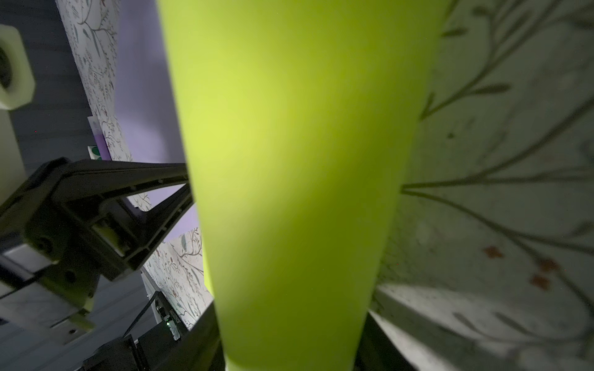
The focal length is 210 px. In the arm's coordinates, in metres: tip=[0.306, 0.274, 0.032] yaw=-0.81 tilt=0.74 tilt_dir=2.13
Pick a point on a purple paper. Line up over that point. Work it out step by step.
Purple paper: at (145, 106)
Where the gripper would land: (318, 272)
Offset right in the picture ~ -0.218 m
Offset up in the picture ~ 0.077 m
Picture right, in the arm's axes = (cos(yaw), sin(yaw)) = (cos(-0.81), sin(-0.81)) = (0.689, -0.724)
Picture up, in the arm's axes = (-sin(yaw), cos(yaw)) = (0.724, 0.689)
Move = offset right * picture right + offset up * picture up = -0.218 * (0.689, -0.724) + 0.077 * (0.724, 0.689) = (-0.094, 0.211) m
New position = tip + move = (0.306, 0.274) + (-0.094, 0.211) = (0.212, 0.485) m
Distance to move = sqrt((-0.094)**2 + 0.211**2) = 0.231 m
Already lined up (within 0.02 m)? 0.231 >= 0.02, so no
